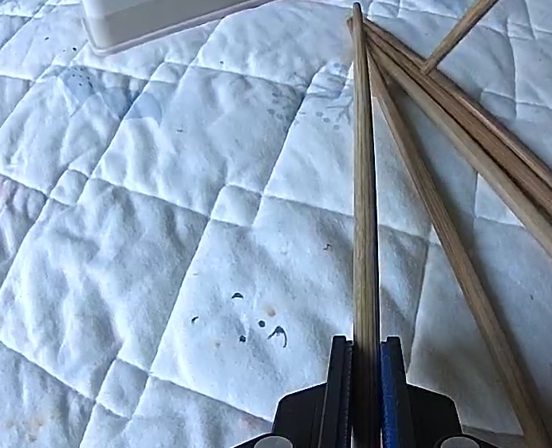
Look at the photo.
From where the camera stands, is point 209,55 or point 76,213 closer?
Point 76,213

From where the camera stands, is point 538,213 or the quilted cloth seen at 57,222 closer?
Point 538,213

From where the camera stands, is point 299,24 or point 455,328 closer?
Point 455,328

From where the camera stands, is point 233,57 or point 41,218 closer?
Point 41,218

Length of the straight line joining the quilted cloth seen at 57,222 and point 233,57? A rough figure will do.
12 cm

